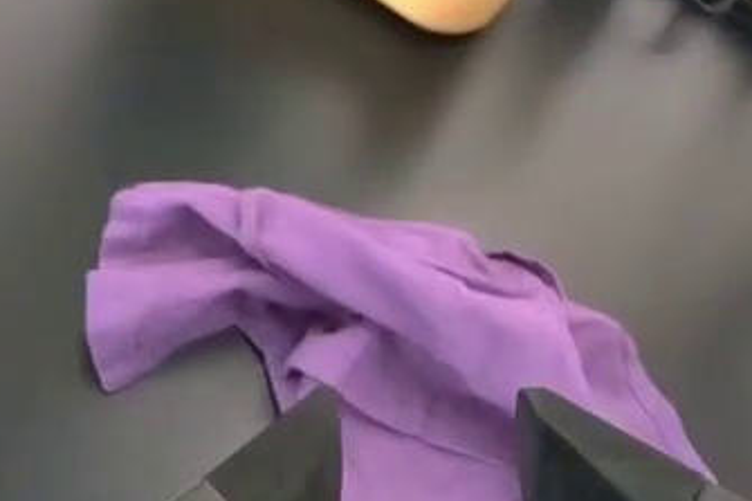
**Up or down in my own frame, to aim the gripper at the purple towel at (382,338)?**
down

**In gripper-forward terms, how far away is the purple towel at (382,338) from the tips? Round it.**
20 centimetres

